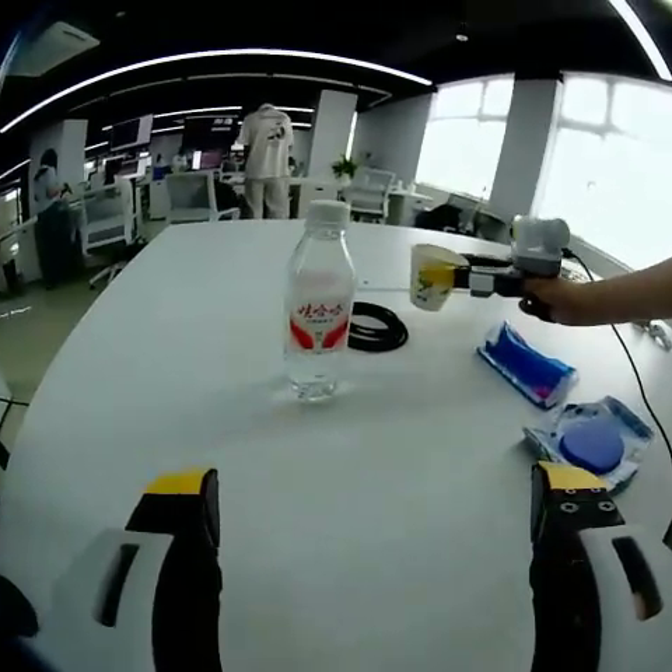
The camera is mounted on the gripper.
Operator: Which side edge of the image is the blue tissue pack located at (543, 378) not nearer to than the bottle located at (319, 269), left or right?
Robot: left
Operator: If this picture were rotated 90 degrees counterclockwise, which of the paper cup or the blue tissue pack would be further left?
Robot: the paper cup
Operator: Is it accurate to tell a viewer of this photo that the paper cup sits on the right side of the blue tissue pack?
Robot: no
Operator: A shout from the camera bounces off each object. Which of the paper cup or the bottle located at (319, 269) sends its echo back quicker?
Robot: the bottle
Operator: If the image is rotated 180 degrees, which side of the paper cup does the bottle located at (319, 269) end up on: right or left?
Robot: right
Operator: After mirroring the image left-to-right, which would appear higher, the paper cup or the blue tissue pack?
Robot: the paper cup
